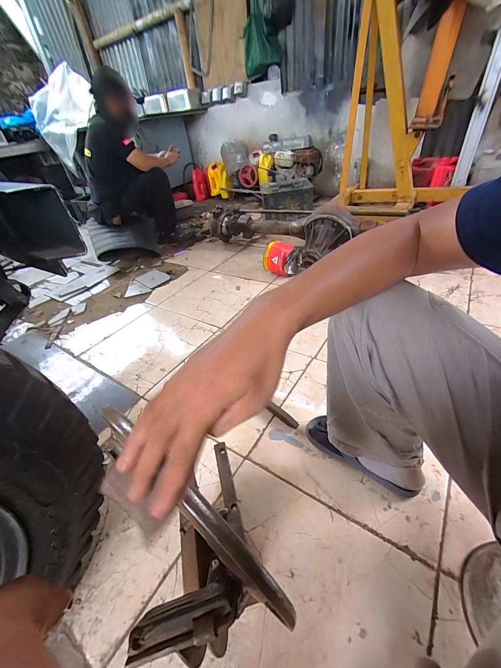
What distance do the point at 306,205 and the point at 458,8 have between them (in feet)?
3.660

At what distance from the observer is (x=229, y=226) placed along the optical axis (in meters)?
1.758

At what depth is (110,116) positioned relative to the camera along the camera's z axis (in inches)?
57.37

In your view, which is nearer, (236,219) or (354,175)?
(236,219)

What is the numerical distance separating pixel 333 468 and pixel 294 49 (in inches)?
92.47

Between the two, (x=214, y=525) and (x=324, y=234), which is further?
(x=324, y=234)

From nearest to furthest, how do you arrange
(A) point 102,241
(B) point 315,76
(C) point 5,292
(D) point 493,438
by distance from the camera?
(D) point 493,438
(C) point 5,292
(A) point 102,241
(B) point 315,76

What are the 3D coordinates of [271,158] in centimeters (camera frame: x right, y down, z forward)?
(18.2, -149.2, 233.4)

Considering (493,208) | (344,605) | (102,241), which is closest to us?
(493,208)

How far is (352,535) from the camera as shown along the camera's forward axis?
0.523 metres

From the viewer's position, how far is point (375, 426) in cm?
44.4

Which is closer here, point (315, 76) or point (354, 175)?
point (315, 76)

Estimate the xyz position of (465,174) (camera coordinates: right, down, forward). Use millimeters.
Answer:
(1375, -1021, 1758)

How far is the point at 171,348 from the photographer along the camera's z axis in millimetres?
1057

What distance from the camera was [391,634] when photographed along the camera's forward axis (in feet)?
1.375

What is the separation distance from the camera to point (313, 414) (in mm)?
753

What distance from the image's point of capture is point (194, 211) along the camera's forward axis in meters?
2.423

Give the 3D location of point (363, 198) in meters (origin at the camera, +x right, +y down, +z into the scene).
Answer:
(0.805, -0.969, 1.958)

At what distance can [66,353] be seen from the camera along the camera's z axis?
1.078 m

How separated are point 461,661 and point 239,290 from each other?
1.250 meters

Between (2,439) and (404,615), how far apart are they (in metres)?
0.624

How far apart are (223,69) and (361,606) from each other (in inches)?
116.25

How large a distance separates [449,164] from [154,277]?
204.4 centimetres
